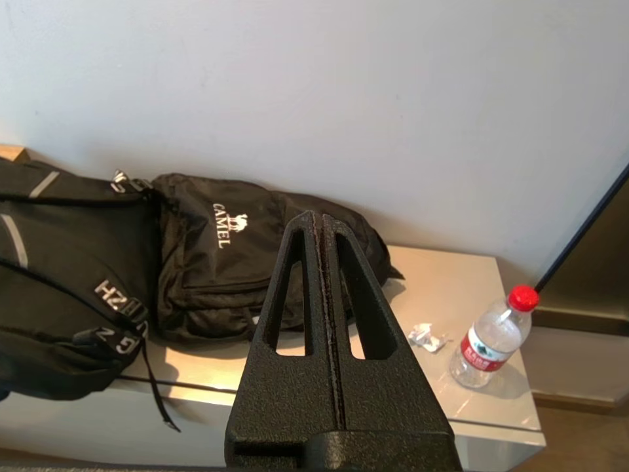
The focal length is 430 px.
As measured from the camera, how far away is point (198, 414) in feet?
2.10

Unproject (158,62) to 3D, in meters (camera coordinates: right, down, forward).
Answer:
(-0.226, -0.252, 0.603)

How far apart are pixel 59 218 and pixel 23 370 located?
0.20m

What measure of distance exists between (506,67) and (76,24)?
0.59 m

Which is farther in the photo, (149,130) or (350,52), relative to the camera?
(149,130)

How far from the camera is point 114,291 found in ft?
1.67

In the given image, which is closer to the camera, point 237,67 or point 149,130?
point 237,67

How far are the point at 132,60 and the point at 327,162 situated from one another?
1.103 ft

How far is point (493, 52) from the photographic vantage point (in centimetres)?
57.3

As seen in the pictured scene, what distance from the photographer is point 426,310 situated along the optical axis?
74.0cm

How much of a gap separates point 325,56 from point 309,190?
0.797ft

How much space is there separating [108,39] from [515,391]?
78.5cm

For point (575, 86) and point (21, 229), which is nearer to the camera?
point (21, 229)

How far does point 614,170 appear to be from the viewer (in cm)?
69.7

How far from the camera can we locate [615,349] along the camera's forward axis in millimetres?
1062

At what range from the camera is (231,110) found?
2.147ft

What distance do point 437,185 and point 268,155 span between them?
28.9cm

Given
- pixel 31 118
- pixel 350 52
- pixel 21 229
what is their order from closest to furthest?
pixel 21 229
pixel 350 52
pixel 31 118

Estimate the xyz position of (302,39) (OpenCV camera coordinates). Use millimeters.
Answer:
(-17, -262, 571)

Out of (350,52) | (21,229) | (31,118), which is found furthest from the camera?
(31,118)

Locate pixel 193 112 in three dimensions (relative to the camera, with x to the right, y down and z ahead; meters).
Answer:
(-0.191, -0.195, 0.660)

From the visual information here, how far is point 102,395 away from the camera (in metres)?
0.62

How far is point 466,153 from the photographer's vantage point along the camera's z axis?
68.8 cm
